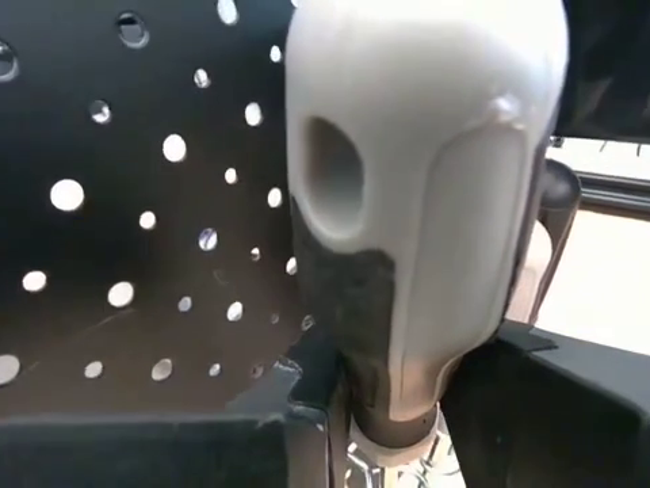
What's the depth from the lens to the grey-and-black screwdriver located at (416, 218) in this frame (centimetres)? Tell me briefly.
Depth: 5.5 cm.
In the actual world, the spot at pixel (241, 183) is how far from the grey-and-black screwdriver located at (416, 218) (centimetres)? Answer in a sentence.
I'd say 7.2 cm.
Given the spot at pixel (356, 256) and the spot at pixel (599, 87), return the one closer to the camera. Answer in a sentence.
The spot at pixel (356, 256) is nearer the lens.
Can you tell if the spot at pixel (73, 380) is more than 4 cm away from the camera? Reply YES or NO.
YES
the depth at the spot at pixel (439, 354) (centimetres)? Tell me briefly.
6.9 cm or so.
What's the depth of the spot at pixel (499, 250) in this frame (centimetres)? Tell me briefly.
Roughly 5.8 cm.
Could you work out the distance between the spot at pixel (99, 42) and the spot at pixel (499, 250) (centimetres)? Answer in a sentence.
It comes to 8.3 cm.
